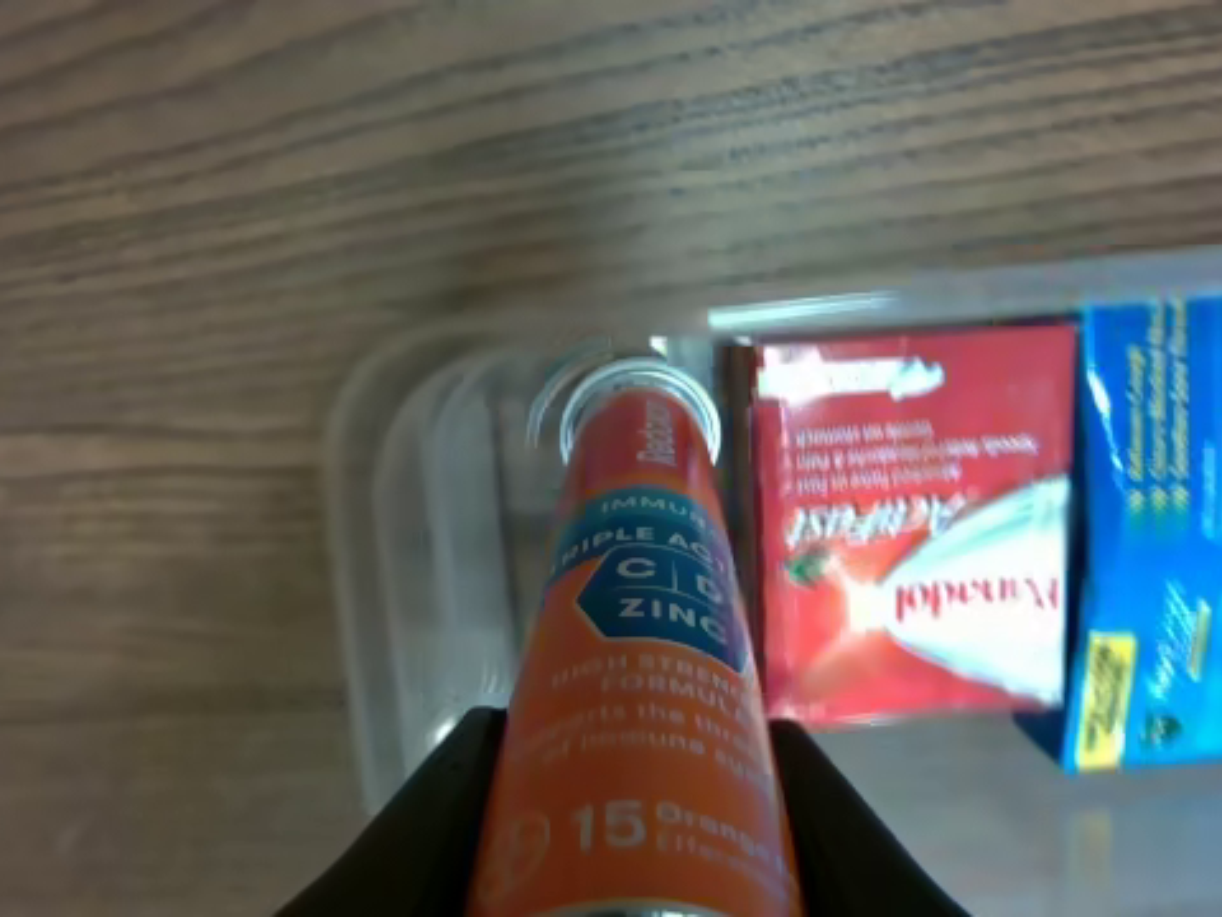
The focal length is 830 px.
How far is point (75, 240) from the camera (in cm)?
19.3
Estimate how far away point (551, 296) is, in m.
0.200
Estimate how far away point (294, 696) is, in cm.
22.1
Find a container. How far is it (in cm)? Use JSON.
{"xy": [1029, 839], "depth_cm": 24.0}
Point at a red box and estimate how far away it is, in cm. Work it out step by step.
Pixel: (912, 424)
Edges: (911, 334), (930, 711)
Apparent size = sqrt((930 - 911)^2 + (711 - 334)^2) = 377 px
Physical size ≈ 8.6 cm
Distance = focal length * physical size / apparent size = 830 * 8.6 / 377 = 18.9 cm
